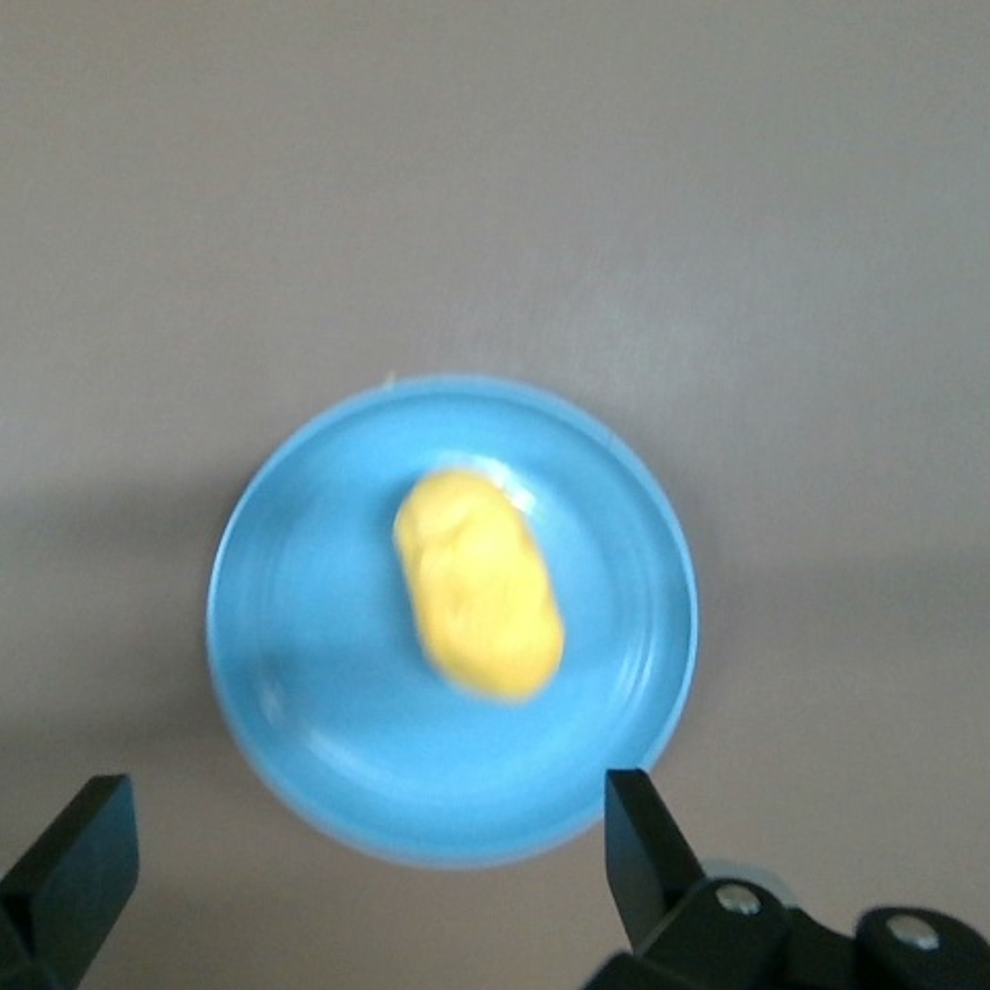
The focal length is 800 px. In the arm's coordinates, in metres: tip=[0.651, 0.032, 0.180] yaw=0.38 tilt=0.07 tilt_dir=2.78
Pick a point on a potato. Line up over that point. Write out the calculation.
Potato: pixel (477, 586)
Spot straight below the gripper: (411, 628)
Gap right in the picture ≈ 0.025 m
Gap up in the picture ≈ 0.017 m
Picture right, in the arm's axes = (cos(yaw), sin(yaw)) = (cos(0.38), sin(0.38)) = (0.929, 0.371)
Picture up, in the arm's axes = (-sin(yaw), cos(yaw)) = (-0.371, 0.929)
Move = gap right · picture right + gap up · picture up = 0.025 · (0.929, 0.371) + 0.017 · (-0.371, 0.929) = (0.017, 0.025) m
Target = tip + move = (0.651, 0.032) + (0.017, 0.025) = (0.668, 0.057) m
Length of the move = √(0.017² + 0.025²) = 0.030 m
Lined up already (within 0.02 m)? 0.030 ≥ 0.02, so no
